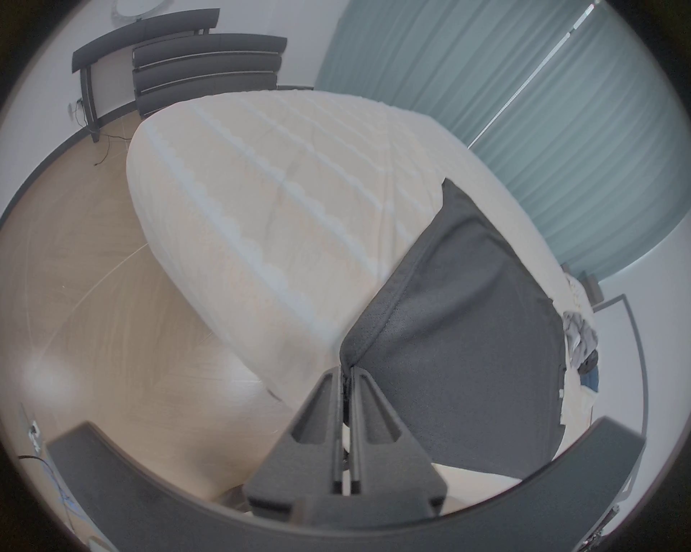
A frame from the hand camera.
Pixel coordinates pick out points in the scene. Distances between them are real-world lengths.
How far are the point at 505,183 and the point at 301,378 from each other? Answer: 177.4 centimeters
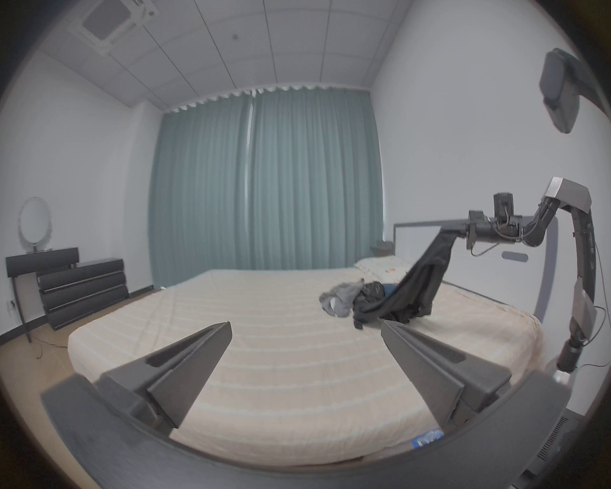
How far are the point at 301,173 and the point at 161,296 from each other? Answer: 181.7 centimeters
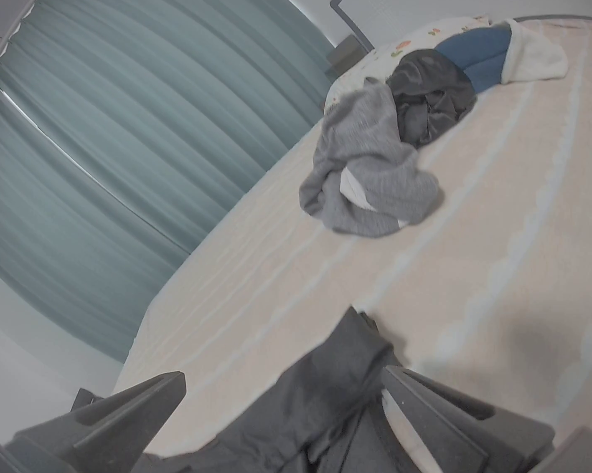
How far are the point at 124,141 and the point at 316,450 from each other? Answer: 162.4 centimeters
